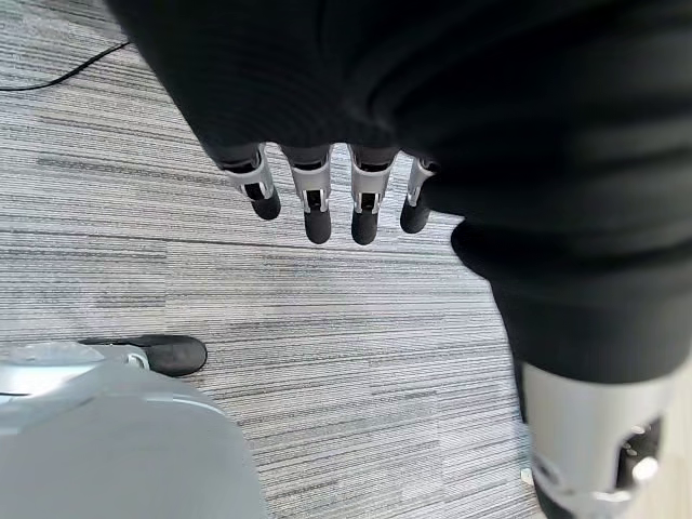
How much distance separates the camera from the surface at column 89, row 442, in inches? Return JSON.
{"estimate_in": 5.5}
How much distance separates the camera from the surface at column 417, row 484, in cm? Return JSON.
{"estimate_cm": 67.6}
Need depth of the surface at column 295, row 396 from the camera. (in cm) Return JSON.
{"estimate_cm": 57.1}
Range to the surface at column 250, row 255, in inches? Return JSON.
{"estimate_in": 21.7}
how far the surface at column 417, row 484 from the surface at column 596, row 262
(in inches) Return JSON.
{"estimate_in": 29.6}
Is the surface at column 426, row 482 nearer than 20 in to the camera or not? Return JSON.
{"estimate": false}
